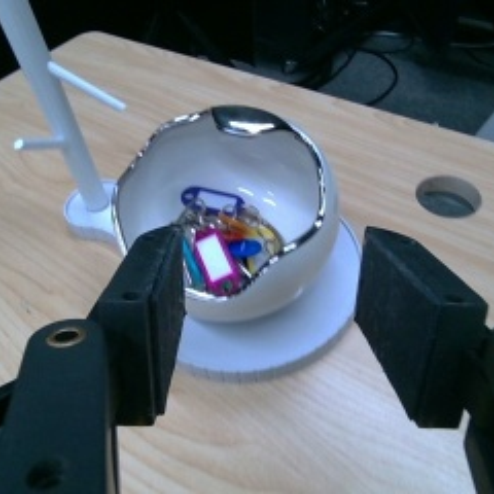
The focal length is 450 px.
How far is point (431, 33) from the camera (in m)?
1.46
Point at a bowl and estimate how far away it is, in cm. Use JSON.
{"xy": [229, 175], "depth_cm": 32.8}
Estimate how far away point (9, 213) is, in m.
0.41
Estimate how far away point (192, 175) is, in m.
0.33
